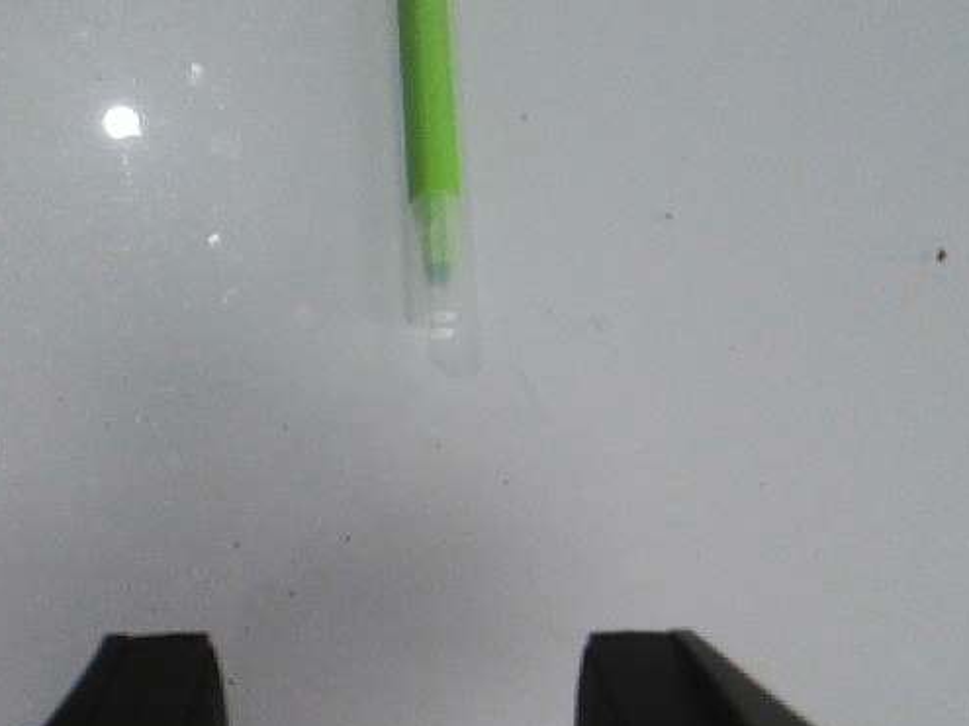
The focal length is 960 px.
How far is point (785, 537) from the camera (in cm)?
26.9
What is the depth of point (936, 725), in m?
0.260
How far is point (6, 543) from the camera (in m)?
0.271
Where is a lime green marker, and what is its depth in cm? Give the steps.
Position in the image: (433, 155)
Edge pixels: (407, 170), (460, 168)
Apparent size = √((460 - 407)² + (170 - 168)²) = 53 px
Actual size ≈ 1.6 cm
Distance = focal length · actual size / apparent size = 960 · 1.6 / 53 = 29.0 cm
